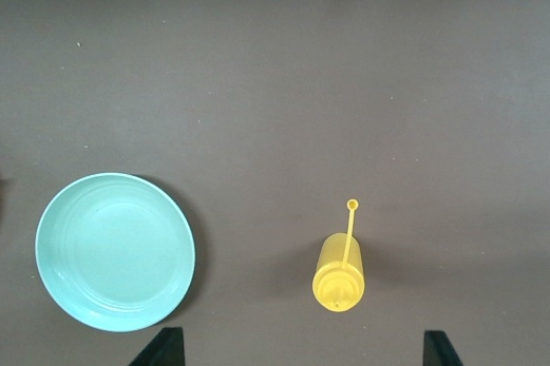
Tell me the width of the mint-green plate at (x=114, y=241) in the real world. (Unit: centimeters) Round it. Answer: 20 cm.
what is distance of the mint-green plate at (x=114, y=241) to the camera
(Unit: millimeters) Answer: 515 mm.
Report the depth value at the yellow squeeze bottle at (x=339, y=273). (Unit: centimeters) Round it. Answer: 36 cm.
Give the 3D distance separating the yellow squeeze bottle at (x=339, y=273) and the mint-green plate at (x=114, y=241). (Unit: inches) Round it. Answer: 13 in.
